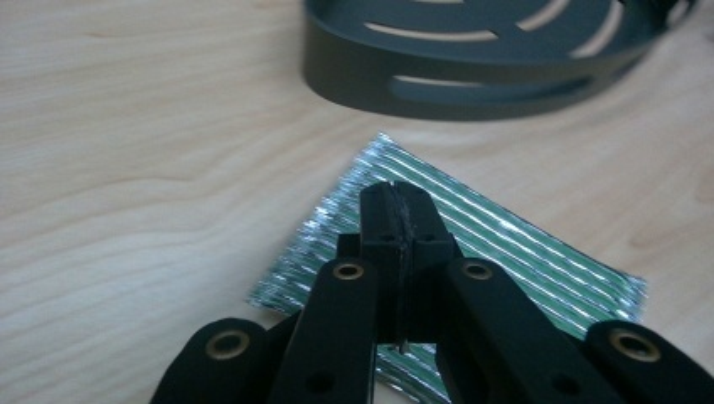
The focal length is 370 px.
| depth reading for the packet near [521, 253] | 16 cm. |
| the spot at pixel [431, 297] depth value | 8 cm. |
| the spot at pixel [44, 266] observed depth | 13 cm. |
